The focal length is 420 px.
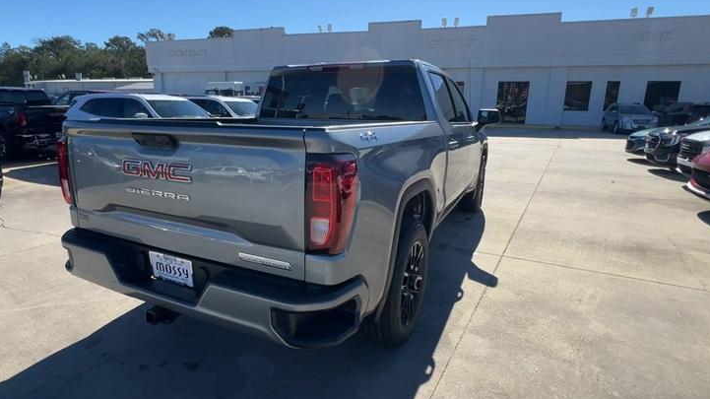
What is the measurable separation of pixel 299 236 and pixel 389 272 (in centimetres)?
75

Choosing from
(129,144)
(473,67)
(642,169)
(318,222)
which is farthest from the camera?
(473,67)

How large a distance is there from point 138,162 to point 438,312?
2.52m

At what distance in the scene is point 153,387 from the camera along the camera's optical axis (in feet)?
8.11

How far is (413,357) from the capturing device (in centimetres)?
289

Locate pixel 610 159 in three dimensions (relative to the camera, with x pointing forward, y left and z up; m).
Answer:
(12.76, -7.44, 1.20)

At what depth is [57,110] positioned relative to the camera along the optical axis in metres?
10.3

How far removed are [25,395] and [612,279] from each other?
190 inches

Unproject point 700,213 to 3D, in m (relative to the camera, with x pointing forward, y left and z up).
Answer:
(6.78, -5.27, -0.20)

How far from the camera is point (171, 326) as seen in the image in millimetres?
3140

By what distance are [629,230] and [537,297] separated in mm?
2892

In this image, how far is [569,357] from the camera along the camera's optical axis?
117 inches

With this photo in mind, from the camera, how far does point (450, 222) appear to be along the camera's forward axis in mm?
5935

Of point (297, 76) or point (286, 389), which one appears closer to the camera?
point (286, 389)

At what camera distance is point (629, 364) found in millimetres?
2929

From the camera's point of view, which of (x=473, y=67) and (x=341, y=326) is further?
(x=473, y=67)

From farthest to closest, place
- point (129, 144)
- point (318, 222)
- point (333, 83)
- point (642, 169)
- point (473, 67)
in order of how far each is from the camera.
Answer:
point (473, 67) > point (642, 169) > point (333, 83) > point (129, 144) > point (318, 222)

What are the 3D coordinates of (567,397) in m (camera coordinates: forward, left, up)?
(2.57, -1.24, -1.16)

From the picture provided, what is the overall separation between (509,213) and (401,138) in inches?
177

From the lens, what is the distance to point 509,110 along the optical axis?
27.1 metres

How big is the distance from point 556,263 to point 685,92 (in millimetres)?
26471

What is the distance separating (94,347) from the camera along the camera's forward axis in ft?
9.30

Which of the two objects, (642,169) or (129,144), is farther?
(642,169)
